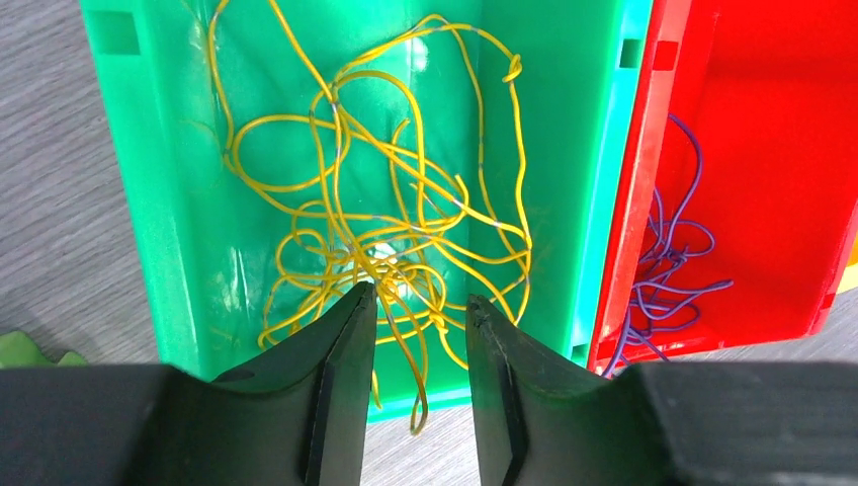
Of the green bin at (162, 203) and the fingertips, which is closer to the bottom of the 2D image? the fingertips
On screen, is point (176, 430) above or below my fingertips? below
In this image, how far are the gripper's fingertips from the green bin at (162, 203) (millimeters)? 85
